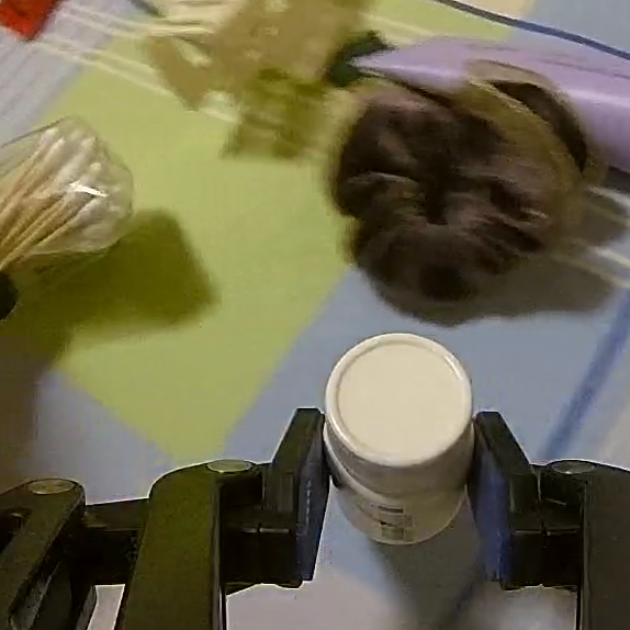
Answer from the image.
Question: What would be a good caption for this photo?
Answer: A black gripper closes around a small white bottle above a colourful cloth.

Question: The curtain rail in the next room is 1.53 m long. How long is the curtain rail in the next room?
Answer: The curtain rail in the next room is 1.53 m long.

Question: The small white-capped bottle at 398,437 width? Roughly is fine. Tell me briefly.
Answer: The small white-capped bottle at 398,437 is roughly 2 centimetres across.

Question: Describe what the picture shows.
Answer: Seen from above, a black two-jaw gripper has a white bottle between its jaws, with cotton swabs, a gathered brown item and other objects lying on a green and blue patterned cloth.

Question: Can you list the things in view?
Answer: There is a white lidded bottle, a black gripper, a clear pack of cotton swabs, a dark brown scrunchie-like item, a lilac object with a dark green end, a blurry olive-yellow object, a bit of something red and a patterned cloth.

